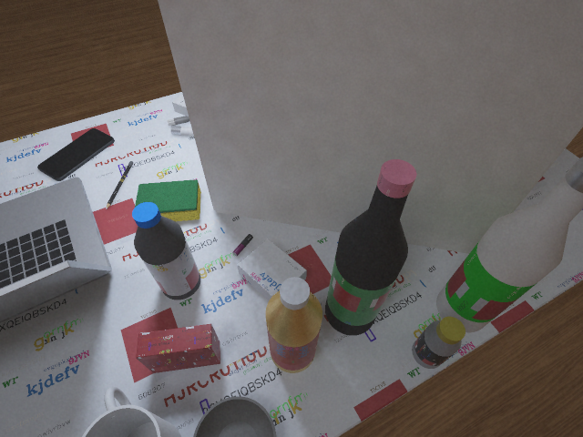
camera range to the sponge @ (173, 198) ... 63.4 cm
the box @ (269, 269) distance from lens ... 55.8 cm
estimated depth of the bottle @ (513, 256) ... 38.5 cm
closer one (the spot at pixel (128, 61), the mug @ (127, 420)) ... the mug @ (127, 420)
